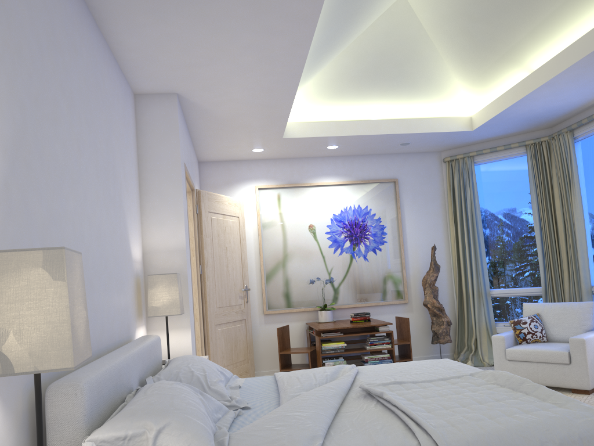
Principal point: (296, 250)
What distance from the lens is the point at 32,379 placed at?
1.59 m

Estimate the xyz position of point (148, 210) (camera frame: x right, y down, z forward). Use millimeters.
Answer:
(-1061, -286, 3663)

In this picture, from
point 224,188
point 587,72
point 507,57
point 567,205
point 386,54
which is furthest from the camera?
point 224,188

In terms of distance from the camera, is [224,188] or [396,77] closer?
[396,77]

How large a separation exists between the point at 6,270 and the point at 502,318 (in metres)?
5.53

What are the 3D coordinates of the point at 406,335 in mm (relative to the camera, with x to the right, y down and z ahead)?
(1154, 893, 5420)

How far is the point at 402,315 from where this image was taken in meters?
5.98

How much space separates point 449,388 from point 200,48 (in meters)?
2.35

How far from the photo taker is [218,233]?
5176 mm

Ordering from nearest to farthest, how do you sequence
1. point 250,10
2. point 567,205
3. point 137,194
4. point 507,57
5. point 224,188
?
point 250,10 → point 137,194 → point 507,57 → point 567,205 → point 224,188

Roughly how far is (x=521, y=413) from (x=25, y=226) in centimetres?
181

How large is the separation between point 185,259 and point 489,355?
3.75 metres

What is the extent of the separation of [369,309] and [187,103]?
10.4 ft

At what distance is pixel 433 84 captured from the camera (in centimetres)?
510

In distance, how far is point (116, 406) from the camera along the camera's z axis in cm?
192

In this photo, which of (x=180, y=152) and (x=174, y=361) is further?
(x=180, y=152)

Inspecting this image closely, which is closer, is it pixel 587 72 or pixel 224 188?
pixel 587 72

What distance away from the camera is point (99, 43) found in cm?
275

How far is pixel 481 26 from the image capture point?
4.21m

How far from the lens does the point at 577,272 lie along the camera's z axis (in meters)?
5.13

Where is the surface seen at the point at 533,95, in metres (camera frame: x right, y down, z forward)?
(2.02, -1.32, 4.37)

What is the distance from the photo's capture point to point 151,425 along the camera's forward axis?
155 cm

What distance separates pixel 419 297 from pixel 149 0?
4464 mm
